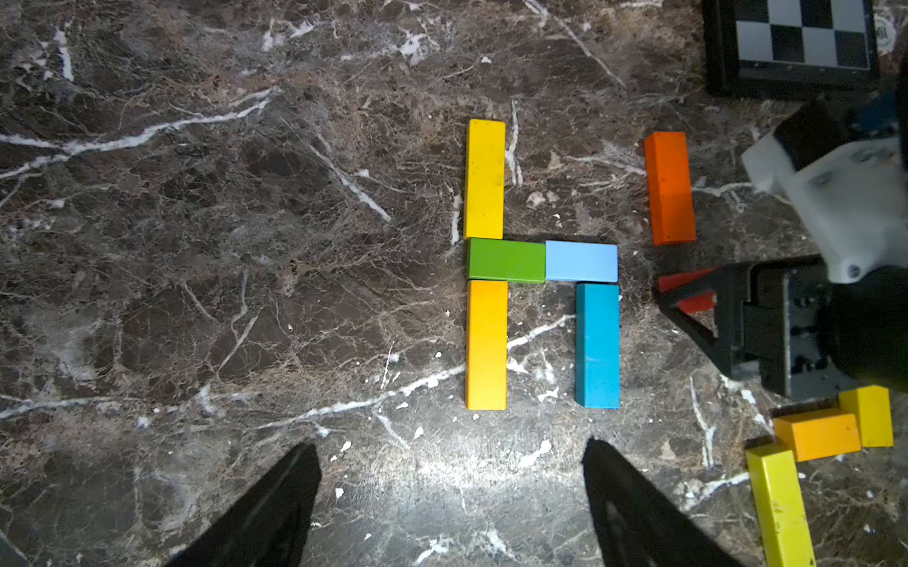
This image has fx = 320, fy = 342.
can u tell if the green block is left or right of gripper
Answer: Right
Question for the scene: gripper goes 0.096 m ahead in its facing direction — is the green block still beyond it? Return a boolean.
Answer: True
